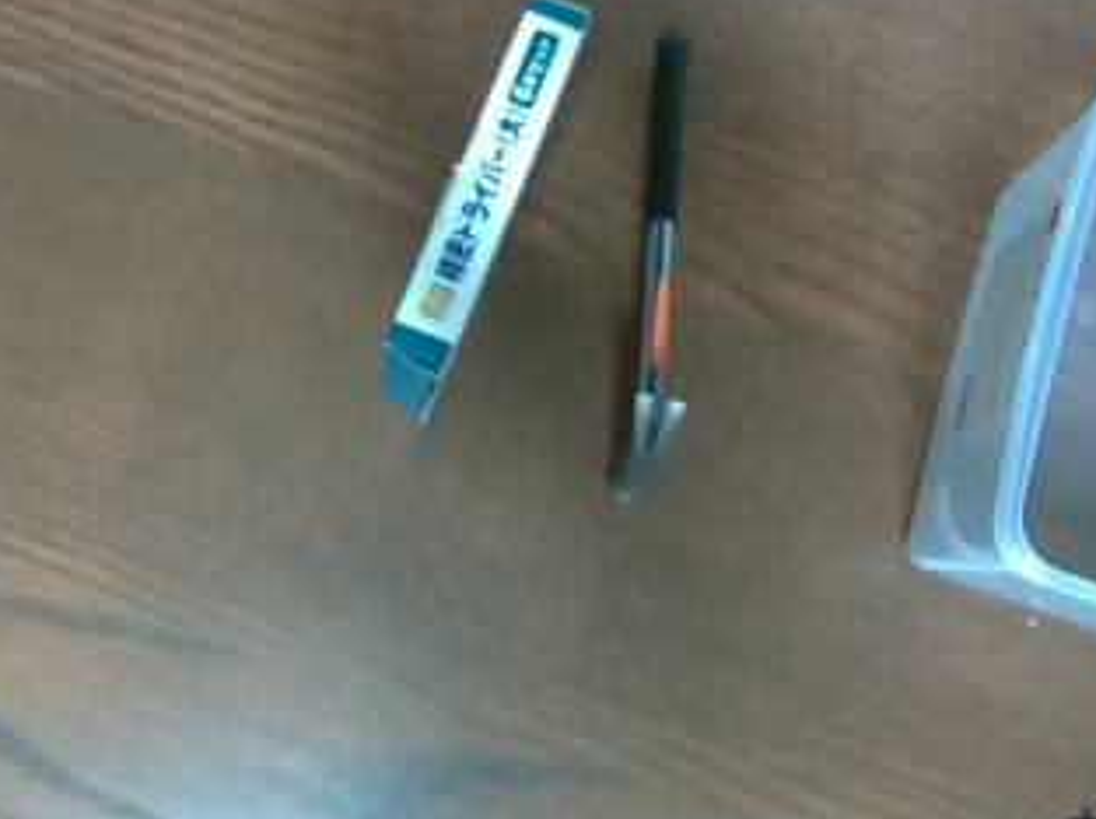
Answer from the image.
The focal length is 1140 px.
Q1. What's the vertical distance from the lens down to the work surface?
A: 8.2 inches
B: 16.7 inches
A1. B

